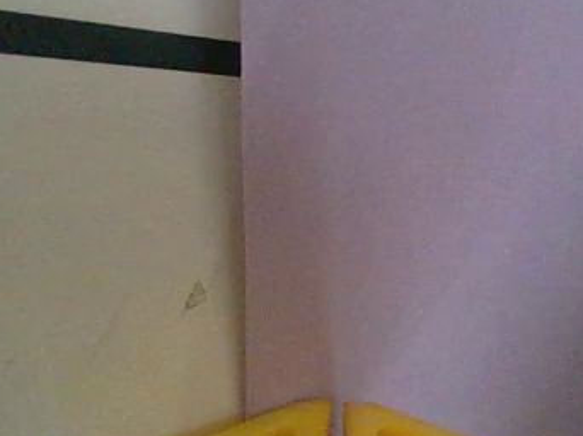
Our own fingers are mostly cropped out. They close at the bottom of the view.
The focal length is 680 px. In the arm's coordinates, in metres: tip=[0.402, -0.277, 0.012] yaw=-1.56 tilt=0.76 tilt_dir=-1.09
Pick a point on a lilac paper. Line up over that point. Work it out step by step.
Lilac paper: pixel (442, 89)
Where the gripper would land: (325, 428)
Gap right in the picture ≈ 0.020 m
Gap up in the picture ≈ 0.047 m
Picture right, in the arm's axes = (cos(yaw), sin(yaw)) = (cos(-1.56), sin(-1.56)) = (0.011, -1.000)
Picture up, in the arm's axes = (-sin(yaw), cos(yaw)) = (1.000, 0.011)
Move = gap right * picture right + gap up * picture up = 0.020 * (0.011, -1.000) + 0.047 * (1.000, 0.011) = (0.047, -0.019) m
New position = tip + move = (0.402, -0.277) + (0.047, -0.019) = (0.449, -0.296) m
Distance to move = sqrt(0.047^2 + (-0.019)^2) = 0.051 m
Lined up before the move (within 0.02 m)? 0.051 >= 0.02, so no
